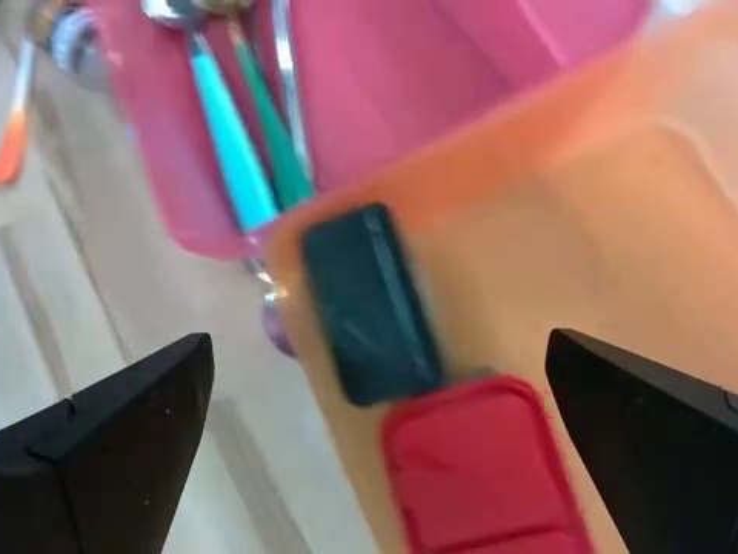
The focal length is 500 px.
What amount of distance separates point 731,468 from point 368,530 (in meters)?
0.179

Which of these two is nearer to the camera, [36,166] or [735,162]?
[735,162]

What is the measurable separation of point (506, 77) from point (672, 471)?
0.202 meters

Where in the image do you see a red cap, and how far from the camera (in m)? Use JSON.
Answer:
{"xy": [483, 468], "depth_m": 0.136}

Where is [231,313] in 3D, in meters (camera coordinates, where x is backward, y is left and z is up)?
(-0.245, 0.068, -0.018)

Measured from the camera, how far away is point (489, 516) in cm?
13.4

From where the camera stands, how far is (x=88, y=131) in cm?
27.8

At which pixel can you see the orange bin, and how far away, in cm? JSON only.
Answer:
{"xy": [655, 183], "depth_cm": 21.9}

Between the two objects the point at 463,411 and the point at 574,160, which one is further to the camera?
the point at 574,160

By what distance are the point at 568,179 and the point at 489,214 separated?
37 millimetres

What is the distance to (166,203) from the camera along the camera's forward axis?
0.614 ft

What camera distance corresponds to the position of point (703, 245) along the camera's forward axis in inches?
8.36

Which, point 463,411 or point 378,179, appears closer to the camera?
point 463,411

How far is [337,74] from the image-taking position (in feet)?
0.832

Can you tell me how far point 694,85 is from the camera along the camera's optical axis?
0.707 ft

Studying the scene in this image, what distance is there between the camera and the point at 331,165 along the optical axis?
246mm

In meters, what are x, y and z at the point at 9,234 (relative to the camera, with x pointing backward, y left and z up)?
(-0.277, 0.208, 0.025)

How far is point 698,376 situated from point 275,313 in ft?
0.598

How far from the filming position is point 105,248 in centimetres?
26.4
